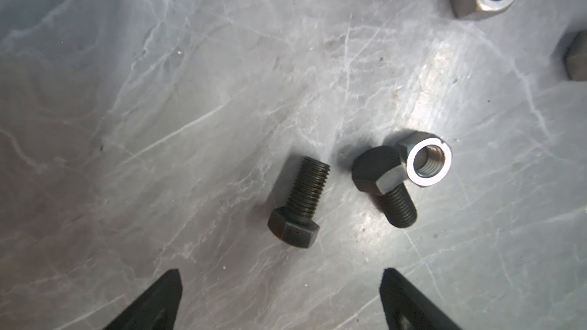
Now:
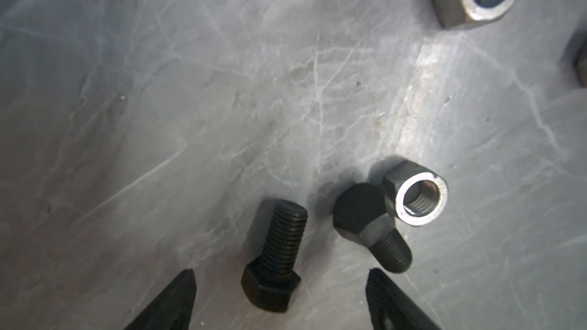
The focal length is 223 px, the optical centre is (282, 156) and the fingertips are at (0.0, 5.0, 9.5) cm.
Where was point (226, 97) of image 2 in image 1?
[268, 60]
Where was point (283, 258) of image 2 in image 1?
[307, 202]
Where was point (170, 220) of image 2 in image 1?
[207, 168]
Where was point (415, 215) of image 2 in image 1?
[423, 176]
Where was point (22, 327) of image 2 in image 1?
[61, 257]
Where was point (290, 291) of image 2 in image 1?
[311, 232]
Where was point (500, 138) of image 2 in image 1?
[498, 119]
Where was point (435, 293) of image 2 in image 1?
[433, 256]
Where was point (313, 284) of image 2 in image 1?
[326, 238]
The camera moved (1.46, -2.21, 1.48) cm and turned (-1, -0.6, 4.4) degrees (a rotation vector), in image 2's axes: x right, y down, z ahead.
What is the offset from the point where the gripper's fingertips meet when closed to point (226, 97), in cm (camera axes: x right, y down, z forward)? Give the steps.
Match in image 1: (268, 60)
Lens distortion: small, but non-square pixels can throw off triangulation
Depth by eye ≈ 9.5 cm
Right of the camera ≈ -2.4 cm
Down from the camera ≈ -2.3 cm
From the fingertips = (right, down, depth) - fingertips = (-2.4, -2.3, 9.5) - (0.0, 5.0, 9.5) = (-2.4, -7.3, 0.0) cm
If I closed now, would that point be between the fingertips? no
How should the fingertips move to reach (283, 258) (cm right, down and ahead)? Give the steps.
Match in image 1: (307, 202)
Lens distortion: small
Without the rotation = (307, 202) rotated by (1, 0.6, -4.4) degrees = (313, 196)
Disparity in y = 196 - 258 = -62 px
Pixels from centre = 196 - 156 = 40 px
Depth = (focal length * move down - pixels from centre * move ahead) / disparity = (223 * (-2.21) - 40 * 1.48) / (-62) = (-492.83 - 59.2) / (-62) = -552.03 / (-62) = 8.9 cm
Right of the camera ≈ 0.0 cm
Down from the camera ≈ 3.8 cm
From the fingertips = (right, down, depth) - fingertips = (0.0, 3.8, 8.9) - (0.0, 5.0, 9.5) = (0.0, -1.2, -0.6) cm
If I closed now, would that point be between the fingertips? maybe
